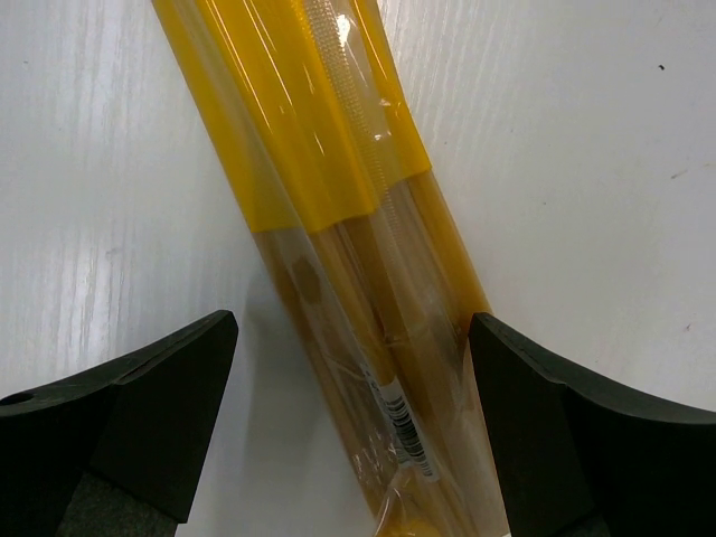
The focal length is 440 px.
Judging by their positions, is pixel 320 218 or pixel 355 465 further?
pixel 355 465

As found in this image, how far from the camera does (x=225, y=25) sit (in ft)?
0.329

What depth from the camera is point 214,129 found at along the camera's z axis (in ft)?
0.455

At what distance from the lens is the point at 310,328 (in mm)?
156

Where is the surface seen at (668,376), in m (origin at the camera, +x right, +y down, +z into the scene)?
(0.127, 0.047, 0.184)

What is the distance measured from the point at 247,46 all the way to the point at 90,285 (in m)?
0.103

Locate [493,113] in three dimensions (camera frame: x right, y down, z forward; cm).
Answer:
(4.3, -5.2, 15.0)

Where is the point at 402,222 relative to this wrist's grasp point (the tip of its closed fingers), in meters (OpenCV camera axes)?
(0.017, -0.033, -0.011)

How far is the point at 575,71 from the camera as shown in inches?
5.86

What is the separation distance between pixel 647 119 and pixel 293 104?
0.423 ft

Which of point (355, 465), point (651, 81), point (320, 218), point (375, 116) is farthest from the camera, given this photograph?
point (355, 465)

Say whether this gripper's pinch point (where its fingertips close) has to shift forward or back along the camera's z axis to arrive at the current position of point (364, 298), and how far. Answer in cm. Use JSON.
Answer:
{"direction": "back", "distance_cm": 2.7}

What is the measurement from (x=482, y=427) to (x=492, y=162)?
9.7cm

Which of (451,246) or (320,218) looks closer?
(320,218)

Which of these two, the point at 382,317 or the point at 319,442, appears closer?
the point at 382,317

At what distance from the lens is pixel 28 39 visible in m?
0.131

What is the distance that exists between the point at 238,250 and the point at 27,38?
0.290 ft

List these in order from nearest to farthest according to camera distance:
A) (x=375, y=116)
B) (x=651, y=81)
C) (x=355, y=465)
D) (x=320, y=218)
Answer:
(x=320, y=218) → (x=375, y=116) → (x=651, y=81) → (x=355, y=465)

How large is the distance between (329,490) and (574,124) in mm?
171

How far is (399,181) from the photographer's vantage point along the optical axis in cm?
13.8

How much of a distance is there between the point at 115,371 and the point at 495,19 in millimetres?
148

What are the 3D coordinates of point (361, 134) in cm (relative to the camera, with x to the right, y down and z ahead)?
(-0.2, -3.7, 12.3)

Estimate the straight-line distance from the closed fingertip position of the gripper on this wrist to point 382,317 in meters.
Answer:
0.025

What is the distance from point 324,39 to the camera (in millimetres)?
115

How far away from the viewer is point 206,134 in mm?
143

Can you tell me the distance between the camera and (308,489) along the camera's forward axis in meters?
0.181

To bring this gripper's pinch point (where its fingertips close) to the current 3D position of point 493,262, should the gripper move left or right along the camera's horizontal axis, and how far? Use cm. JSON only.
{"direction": "right", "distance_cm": 5.3}
